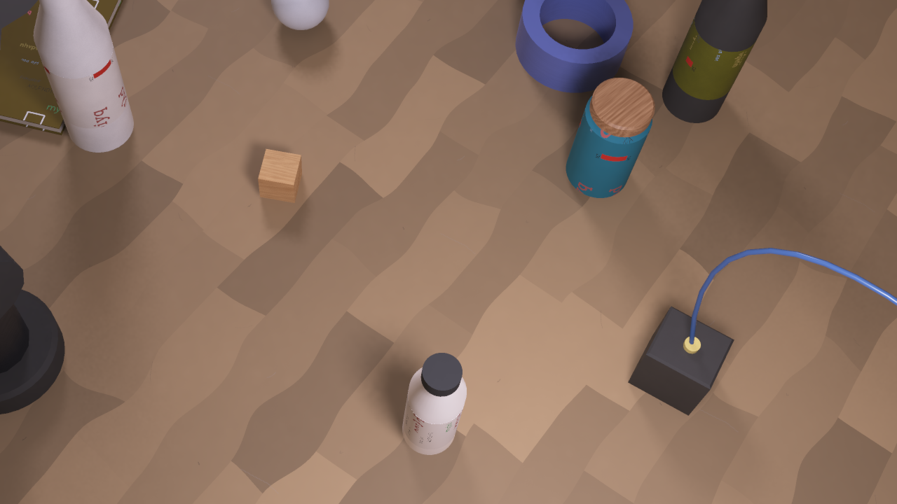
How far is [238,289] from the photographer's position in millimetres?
997

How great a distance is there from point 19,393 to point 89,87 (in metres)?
0.262

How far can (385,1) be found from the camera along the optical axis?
116.0 cm

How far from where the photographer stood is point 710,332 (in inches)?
37.17

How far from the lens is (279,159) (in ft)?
3.362

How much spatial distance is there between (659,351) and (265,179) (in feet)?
1.234

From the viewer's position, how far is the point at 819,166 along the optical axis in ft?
3.656

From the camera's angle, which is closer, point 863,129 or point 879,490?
point 879,490

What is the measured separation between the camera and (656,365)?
93.6 cm

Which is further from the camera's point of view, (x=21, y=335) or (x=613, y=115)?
(x=613, y=115)

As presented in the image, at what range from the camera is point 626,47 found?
112.1 cm

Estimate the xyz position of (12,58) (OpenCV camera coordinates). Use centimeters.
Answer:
(-41.2, -18.3, 107.3)

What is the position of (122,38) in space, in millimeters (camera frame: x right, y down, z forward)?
(-319, -209, 1110)

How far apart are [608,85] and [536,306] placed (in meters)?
0.206

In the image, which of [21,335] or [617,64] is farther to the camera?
[617,64]

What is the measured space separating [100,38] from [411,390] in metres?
0.387

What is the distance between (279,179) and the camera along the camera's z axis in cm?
101.5

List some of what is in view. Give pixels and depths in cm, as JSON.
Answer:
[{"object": "cube", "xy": [279, 176], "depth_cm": 101.7}]
